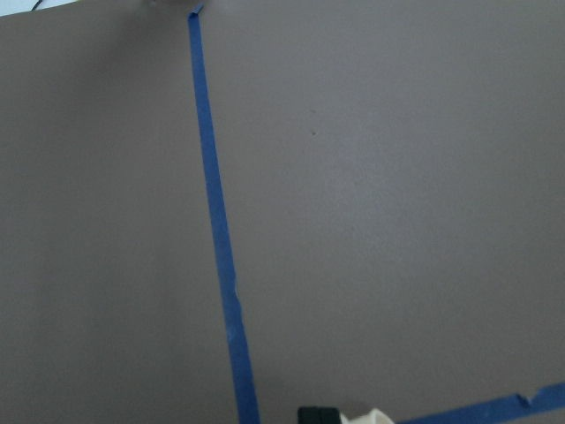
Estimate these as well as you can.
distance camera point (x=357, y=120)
Roughly 29.1cm from the viewpoint.
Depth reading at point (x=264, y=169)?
It's 27.3cm away.
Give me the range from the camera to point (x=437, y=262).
Approximately 23.1cm.
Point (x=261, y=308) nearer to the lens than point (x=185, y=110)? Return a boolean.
true
